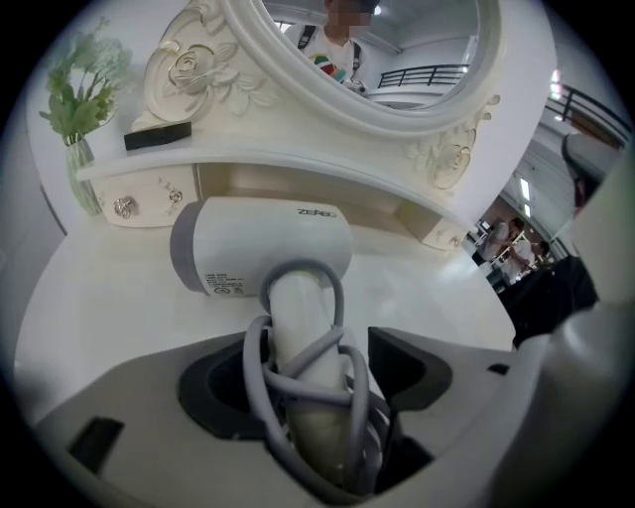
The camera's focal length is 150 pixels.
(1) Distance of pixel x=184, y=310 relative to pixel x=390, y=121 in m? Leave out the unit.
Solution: 0.373
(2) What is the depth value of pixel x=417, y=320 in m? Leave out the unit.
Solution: 0.160
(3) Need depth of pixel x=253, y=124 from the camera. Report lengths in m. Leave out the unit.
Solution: 0.173
